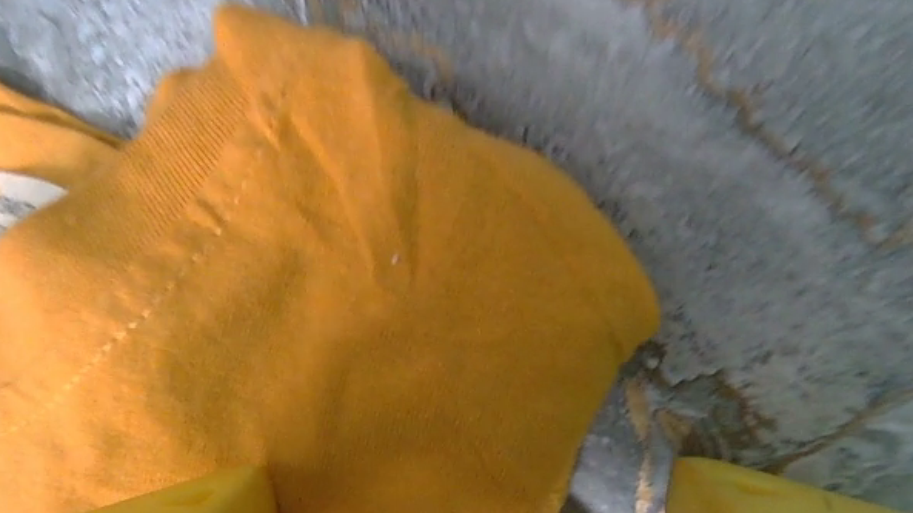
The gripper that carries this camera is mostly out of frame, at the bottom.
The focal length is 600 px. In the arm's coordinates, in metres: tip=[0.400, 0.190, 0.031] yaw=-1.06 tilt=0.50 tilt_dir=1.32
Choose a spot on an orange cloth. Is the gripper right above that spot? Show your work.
Orange cloth: pixel (321, 282)
Going straight down, the gripper lands at: (472, 491)
Offset right in the picture ≈ -0.020 m
Offset up in the picture ≈ 0.034 m
Picture right, in the arm's axes = (cos(yaw), sin(yaw)) = (cos(-1.06), sin(-1.06)) = (0.489, -0.872)
Picture up, in the arm's axes = (-sin(yaw), cos(yaw)) = (0.872, 0.489)
Move = offset right × picture right + offset up × picture up = -0.020 × (0.489, -0.872) + 0.034 × (0.872, 0.489) = (0.020, 0.034) m
Target = tip + move = (0.400, 0.190) + (0.020, 0.034) = (0.420, 0.224) m
Distance to move = √(0.020² + 0.034²) = 0.039 m
Lined up (within 0.02 m)? 0.039 ≥ 0.02, so no
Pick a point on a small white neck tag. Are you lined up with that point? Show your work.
Small white neck tag: pixel (20, 194)
Going straight down, the gripper lands at: (472, 491)
Offset right in the picture ≈ -0.106 m
Offset up in the picture ≈ 0.048 m
Picture right, in the arm's axes = (cos(yaw), sin(yaw)) = (cos(-1.06), sin(-1.06)) = (0.489, -0.872)
Picture up, in the arm's axes = (-sin(yaw), cos(yaw)) = (0.872, 0.489)
Move = offset right × picture right + offset up × picture up = -0.106 × (0.489, -0.872) + 0.048 × (0.872, 0.489) = (-0.010, 0.116) m
Target = tip + move = (0.400, 0.190) + (-0.010, 0.116) = (0.390, 0.306) m
Distance to move = √((-0.010)² + 0.116²) = 0.116 m
Lined up (within 0.02 m)? 0.116 ≥ 0.02, so no
